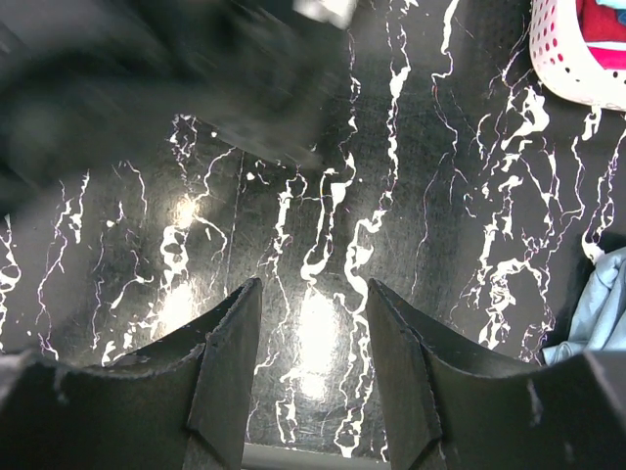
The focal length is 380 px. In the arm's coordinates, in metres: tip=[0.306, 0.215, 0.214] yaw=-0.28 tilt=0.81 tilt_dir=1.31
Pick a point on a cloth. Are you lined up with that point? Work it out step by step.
Cloth: pixel (599, 320)
Where the gripper would land if it went straight down: (320, 246)
Gap right in the picture ≈ 0.247 m
Gap up in the picture ≈ -0.066 m
Picture right, in the arm's axes = (cos(yaw), sin(yaw)) = (cos(-0.28), sin(-0.28)) = (0.961, -0.276)
Picture up, in the arm's axes = (-sin(yaw), cos(yaw)) = (0.276, 0.961)
Move = gap right × picture right + gap up × picture up = 0.247 × (0.961, -0.276) + (-0.066) × (0.276, 0.961) = (0.219, -0.132) m
Goal = tip + move = (0.306, 0.215) + (0.219, -0.132) = (0.525, 0.083) m
Length of the move = √(0.219² + (-0.132)²) = 0.256 m
Lined up (within 0.02 m)? 0.256 ≥ 0.02, so no
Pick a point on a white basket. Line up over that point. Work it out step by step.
White basket: pixel (563, 63)
Where the gripper would land if it went straight down: (320, 246)
Gap right in the picture ≈ 0.181 m
Gap up in the picture ≈ 0.140 m
Picture right, in the arm's axes = (cos(yaw), sin(yaw)) = (cos(-0.28), sin(-0.28)) = (0.961, -0.276)
Picture up, in the arm's axes = (-sin(yaw), cos(yaw)) = (0.276, 0.961)
Move = gap right × picture right + gap up × picture up = 0.181 × (0.961, -0.276) + 0.140 × (0.276, 0.961) = (0.213, 0.085) m
Goal = tip + move = (0.306, 0.215) + (0.213, 0.085) = (0.519, 0.300) m
Length of the move = √(0.213² + 0.085²) = 0.229 m
Already lined up (within 0.02 m)? 0.229 ≥ 0.02, so no
